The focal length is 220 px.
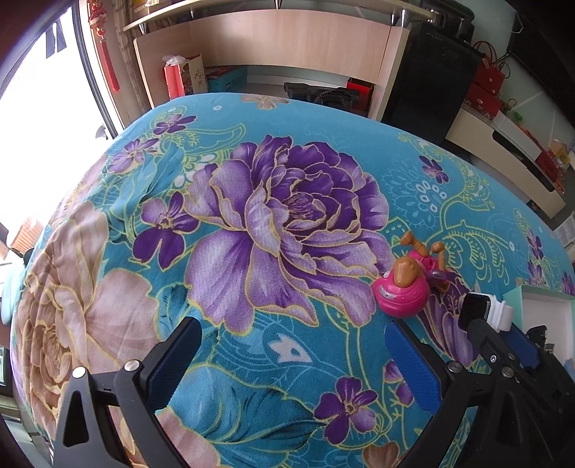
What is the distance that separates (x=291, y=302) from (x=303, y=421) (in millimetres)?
85

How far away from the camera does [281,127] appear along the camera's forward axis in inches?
9.72

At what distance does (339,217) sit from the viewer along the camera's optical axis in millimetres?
191

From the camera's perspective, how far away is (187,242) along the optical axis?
0.168 m

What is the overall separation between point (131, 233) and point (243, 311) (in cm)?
12.8

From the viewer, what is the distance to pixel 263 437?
107 mm

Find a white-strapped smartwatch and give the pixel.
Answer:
(485,311)

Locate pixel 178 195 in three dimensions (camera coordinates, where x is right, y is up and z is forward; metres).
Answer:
(-0.109, 0.056, 0.187)

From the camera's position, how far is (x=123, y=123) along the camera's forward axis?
2.831 ft

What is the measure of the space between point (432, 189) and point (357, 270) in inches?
5.84

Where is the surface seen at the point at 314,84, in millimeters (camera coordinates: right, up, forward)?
(154, 1146, 1169)

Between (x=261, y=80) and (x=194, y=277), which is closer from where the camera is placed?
(x=194, y=277)

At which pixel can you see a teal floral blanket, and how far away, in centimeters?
(252, 223), 18.0 centimeters

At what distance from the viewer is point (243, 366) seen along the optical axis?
0.426 feet

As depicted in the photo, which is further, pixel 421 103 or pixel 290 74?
pixel 290 74

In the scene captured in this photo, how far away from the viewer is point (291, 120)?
10.09 inches

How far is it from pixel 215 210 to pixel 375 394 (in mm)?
195

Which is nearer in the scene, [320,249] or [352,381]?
[352,381]

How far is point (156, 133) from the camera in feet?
0.783
